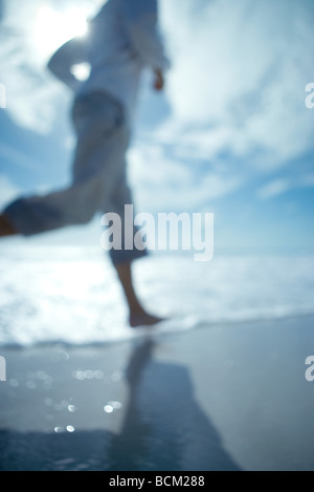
[request] what is distance of the white pants at pixel (86,176) to the camera
[reply] Seen from the camera, the white pants at pixel (86,176) lies at a depth of 7.0 ft.
[request] Can you tell how far pixel (107,88) is from the camera?
[reply] From the lens, pixel (107,88) is about 7.3 ft away.
[request] Depth estimate for pixel (95,110), please.
[reply] The estimated depth of pixel (95,110) from the camera is 7.3 ft.
[request] Need depth of pixel (110,133) from the camera.
[reply] The z-distance from the camera to pixel (110,133) is 7.4 ft.
[request] Estimate, in the real 3D scene, the distance from the white pants at pixel (86,176) to pixel (82,60).
[reply] The Euclidean distance from the white pants at pixel (86,176) to pixel (82,60) measures 3.0 ft.
[request] 6 ft — is pixel (82,60) closer than that to the camera? True or false?
[reply] False.
[request] What's the distance between pixel (110,133) and pixel (107,88)?
[reply] The Euclidean distance from pixel (110,133) to pixel (107,88) measures 0.8 ft.
